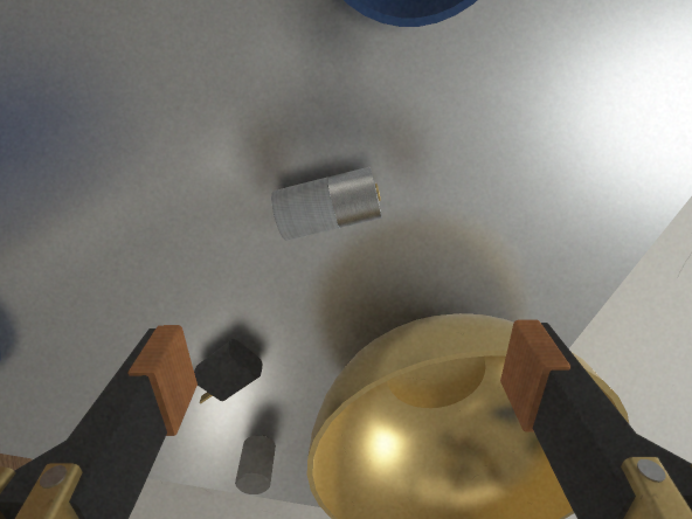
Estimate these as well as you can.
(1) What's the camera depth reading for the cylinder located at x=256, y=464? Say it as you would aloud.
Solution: Two hundred eighty-three millimetres
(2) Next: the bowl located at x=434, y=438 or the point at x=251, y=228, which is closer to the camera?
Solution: The point at x=251, y=228
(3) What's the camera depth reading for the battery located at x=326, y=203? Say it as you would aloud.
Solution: One hundred eighty-eight millimetres
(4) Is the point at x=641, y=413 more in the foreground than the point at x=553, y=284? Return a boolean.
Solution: False
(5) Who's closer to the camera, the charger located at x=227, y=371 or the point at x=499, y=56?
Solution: The point at x=499, y=56
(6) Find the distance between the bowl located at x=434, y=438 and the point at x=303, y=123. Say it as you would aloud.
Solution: Two hundred thirty-five millimetres
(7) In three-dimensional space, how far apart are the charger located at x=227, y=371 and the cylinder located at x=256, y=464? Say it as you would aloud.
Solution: Eighty-four millimetres
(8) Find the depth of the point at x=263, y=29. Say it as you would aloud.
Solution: One hundred seventy-four millimetres
